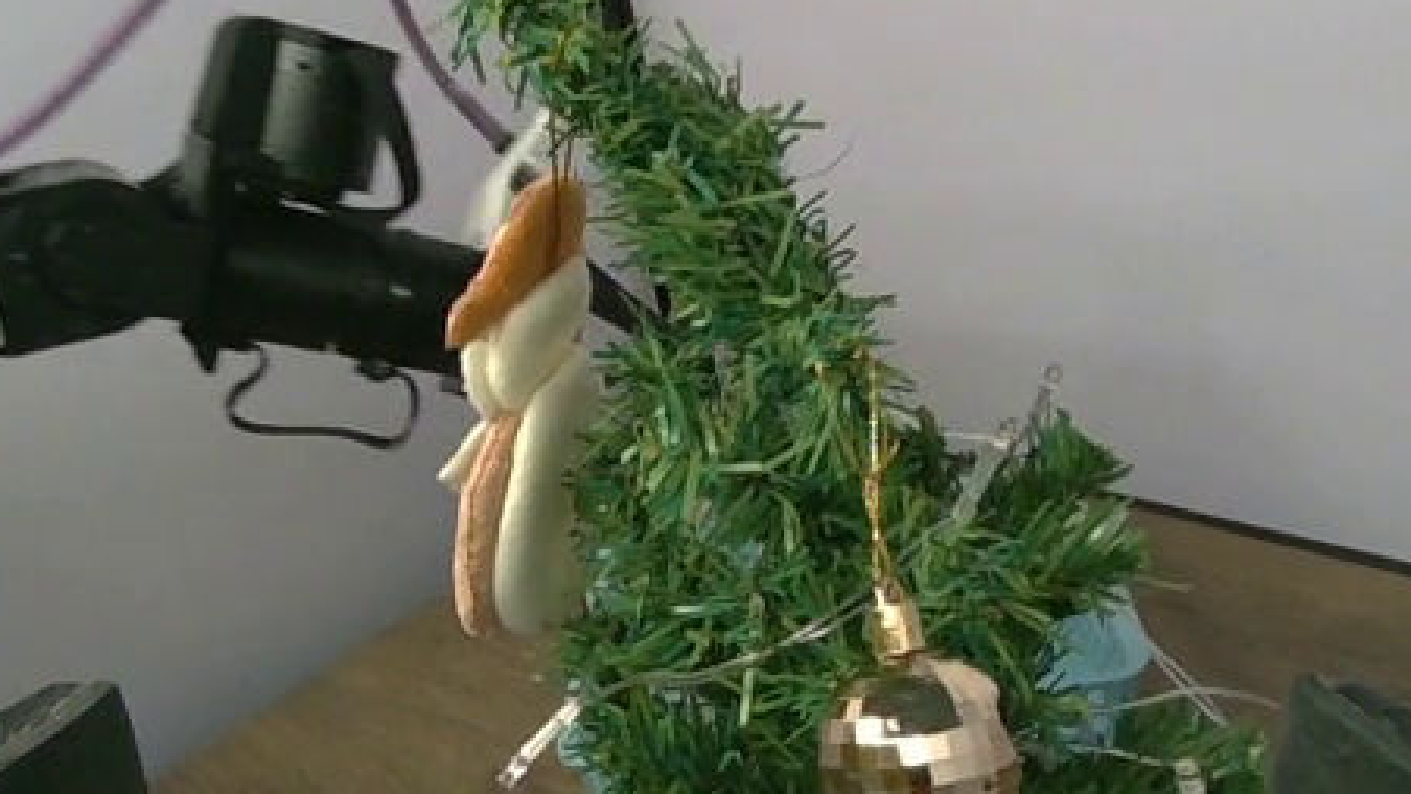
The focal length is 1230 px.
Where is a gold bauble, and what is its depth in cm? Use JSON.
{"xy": [920, 764], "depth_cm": 21.1}
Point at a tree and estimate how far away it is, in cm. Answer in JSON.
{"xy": [719, 481], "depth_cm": 26.4}
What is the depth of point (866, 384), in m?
0.242
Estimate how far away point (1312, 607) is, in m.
0.713
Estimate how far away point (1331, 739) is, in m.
0.086
